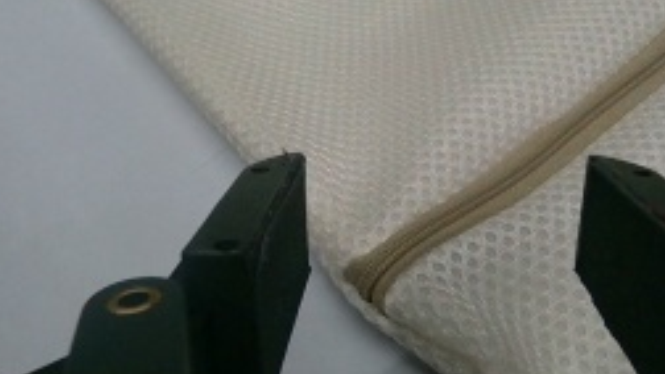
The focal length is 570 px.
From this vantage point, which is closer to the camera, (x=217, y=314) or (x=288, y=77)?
(x=217, y=314)

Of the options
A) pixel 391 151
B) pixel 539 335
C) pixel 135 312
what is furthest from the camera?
pixel 391 151

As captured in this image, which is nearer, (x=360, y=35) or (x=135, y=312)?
(x=135, y=312)

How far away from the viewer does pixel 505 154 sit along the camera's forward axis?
154 millimetres

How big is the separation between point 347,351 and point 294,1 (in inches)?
5.48

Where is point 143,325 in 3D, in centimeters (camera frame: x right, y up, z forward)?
(-2.1, -1.5, 6.6)

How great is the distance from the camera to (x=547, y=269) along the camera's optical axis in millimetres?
119

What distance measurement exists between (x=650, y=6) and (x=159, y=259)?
17.0 centimetres

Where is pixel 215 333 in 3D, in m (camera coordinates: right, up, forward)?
(-0.015, -0.018, 0.074)

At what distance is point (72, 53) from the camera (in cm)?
21.3

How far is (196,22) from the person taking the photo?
21.7cm

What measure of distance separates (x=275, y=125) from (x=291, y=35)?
45mm

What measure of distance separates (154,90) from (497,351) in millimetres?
142

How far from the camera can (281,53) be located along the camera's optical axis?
20.2cm

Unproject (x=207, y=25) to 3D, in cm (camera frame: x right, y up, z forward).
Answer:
(-4.6, 6.0, 21.5)

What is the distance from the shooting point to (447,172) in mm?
152

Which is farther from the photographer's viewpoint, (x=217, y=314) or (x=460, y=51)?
(x=460, y=51)

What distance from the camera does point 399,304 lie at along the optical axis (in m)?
0.131

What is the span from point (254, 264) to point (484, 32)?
0.143 m

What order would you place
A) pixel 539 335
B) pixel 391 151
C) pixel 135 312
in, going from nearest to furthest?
pixel 135 312, pixel 539 335, pixel 391 151

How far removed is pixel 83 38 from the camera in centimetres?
21.8

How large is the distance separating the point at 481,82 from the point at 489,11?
0.133ft

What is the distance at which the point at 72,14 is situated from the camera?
0.228 metres
